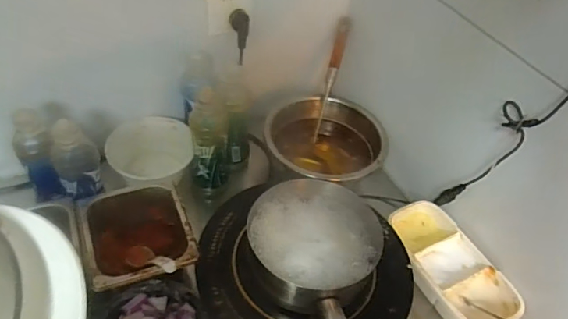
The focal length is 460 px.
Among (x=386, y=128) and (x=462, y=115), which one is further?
(x=386, y=128)

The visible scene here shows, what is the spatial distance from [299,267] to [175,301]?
0.670 feet

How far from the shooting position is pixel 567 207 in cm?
64.8

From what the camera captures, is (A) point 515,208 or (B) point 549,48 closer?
(B) point 549,48

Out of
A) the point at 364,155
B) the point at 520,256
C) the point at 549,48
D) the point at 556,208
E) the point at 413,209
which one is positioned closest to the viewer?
the point at 549,48

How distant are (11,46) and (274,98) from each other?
509 mm

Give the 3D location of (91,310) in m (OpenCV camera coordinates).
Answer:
(-0.274, 0.214, 0.631)

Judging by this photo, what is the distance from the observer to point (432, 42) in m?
0.784

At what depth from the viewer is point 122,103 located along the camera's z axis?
0.883 m

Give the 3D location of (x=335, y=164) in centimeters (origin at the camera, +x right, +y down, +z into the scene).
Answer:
(10.3, 1.3, 95.7)

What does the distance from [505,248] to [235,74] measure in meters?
0.548

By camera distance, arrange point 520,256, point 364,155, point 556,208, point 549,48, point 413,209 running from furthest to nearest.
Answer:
1. point 364,155
2. point 413,209
3. point 520,256
4. point 556,208
5. point 549,48

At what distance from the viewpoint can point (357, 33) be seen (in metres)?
0.954

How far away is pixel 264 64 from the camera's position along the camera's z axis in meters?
0.933

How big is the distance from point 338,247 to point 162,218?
0.316 meters

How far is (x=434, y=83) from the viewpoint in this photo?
2.608ft

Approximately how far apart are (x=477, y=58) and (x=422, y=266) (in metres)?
0.330

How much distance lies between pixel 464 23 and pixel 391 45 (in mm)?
169

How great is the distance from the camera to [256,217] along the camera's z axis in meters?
0.671

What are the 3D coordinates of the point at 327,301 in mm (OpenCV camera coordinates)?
(54, 181, 586)

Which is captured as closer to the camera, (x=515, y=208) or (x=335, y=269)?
(x=335, y=269)

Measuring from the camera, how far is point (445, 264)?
784mm

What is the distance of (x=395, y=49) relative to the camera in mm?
863
